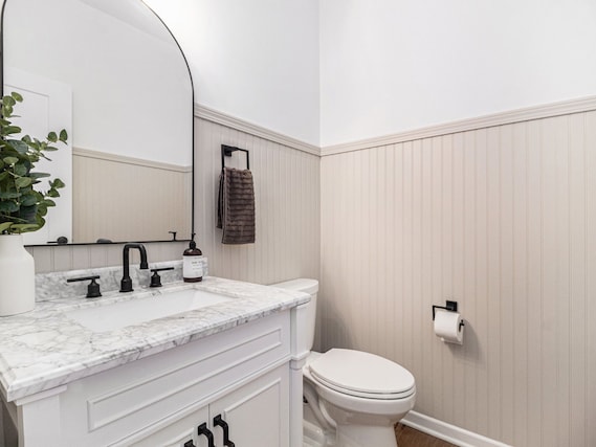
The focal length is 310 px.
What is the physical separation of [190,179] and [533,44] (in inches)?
68.0

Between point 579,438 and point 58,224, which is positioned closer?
point 58,224

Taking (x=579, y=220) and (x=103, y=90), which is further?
(x=579, y=220)

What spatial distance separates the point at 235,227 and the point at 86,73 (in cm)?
82

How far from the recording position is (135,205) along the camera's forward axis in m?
1.21

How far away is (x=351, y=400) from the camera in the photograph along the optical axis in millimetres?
1344

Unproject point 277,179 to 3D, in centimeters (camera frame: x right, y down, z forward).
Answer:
(-13, -26, 187)

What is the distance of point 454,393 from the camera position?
5.64 ft

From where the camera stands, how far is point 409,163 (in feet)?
6.13

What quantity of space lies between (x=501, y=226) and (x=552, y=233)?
197 millimetres

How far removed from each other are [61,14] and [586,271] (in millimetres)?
2286

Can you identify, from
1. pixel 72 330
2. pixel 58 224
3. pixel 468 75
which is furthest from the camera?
pixel 468 75

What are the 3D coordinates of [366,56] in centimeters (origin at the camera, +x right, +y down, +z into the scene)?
(43, -107, 202)

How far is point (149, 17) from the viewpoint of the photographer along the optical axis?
1246 millimetres

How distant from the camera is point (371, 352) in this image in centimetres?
200

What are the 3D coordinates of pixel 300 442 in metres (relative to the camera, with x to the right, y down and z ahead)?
(0.00, 0.77, 1.11)

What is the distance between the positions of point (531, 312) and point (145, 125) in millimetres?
1933

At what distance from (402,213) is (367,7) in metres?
1.33

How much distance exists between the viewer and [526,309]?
5.08 feet

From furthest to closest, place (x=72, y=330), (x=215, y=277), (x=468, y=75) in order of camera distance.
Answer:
(x=468, y=75) → (x=215, y=277) → (x=72, y=330)

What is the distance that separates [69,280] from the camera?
0.99m

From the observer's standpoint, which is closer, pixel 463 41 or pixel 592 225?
pixel 592 225

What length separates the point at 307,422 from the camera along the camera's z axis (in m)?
1.73
